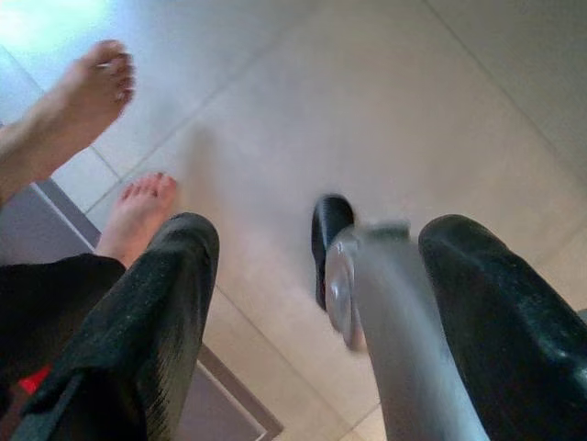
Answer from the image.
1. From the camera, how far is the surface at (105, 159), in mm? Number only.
633
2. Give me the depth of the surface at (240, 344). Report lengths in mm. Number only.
649
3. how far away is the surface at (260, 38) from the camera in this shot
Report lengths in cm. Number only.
62.1
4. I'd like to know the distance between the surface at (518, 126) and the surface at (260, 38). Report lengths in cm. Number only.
46.3
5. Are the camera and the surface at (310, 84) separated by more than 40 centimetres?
Yes.
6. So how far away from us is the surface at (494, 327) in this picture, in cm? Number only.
6.8
